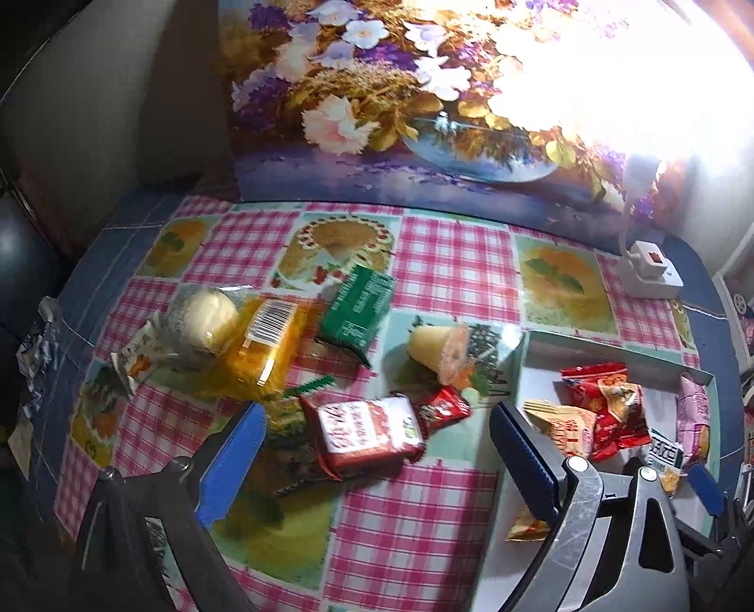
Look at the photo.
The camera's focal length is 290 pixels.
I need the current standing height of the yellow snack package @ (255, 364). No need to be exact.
Its top is 5 cm up.
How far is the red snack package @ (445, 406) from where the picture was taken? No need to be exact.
Depth: 20 cm.
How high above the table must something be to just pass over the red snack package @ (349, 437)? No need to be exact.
It reaches 5 cm.
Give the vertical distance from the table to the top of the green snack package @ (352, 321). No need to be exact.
Its top is 3 cm up.
